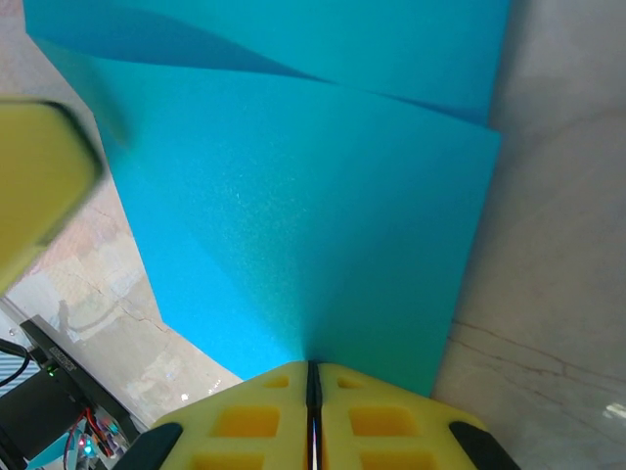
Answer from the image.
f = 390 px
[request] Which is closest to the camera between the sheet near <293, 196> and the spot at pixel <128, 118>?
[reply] The sheet near <293, 196> is closer.
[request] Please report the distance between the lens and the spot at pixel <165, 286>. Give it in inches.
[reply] The depth is 4.9 in.
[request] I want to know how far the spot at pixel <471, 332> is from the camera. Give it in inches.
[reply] The camera is 2.4 in from the spot at pixel <471, 332>.
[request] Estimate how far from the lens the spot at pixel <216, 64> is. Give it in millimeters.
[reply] Its depth is about 64 mm.
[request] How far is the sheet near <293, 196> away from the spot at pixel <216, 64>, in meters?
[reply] ~0.026 m
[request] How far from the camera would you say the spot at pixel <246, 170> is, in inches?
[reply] Depth: 2.8 in.
